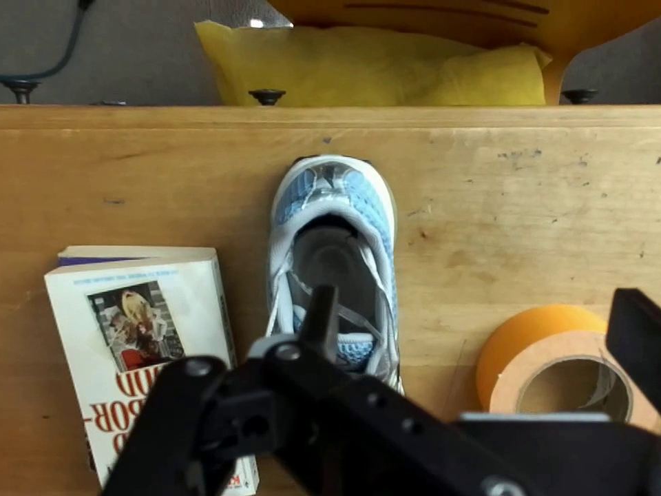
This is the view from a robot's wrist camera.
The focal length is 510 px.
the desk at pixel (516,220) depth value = 35.1 cm
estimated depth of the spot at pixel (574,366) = 37.2 cm
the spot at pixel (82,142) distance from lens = 36.1 cm
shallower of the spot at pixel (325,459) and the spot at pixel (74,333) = the spot at pixel (325,459)
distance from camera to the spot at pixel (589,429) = 8.9 cm
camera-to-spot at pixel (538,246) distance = 35.5 cm
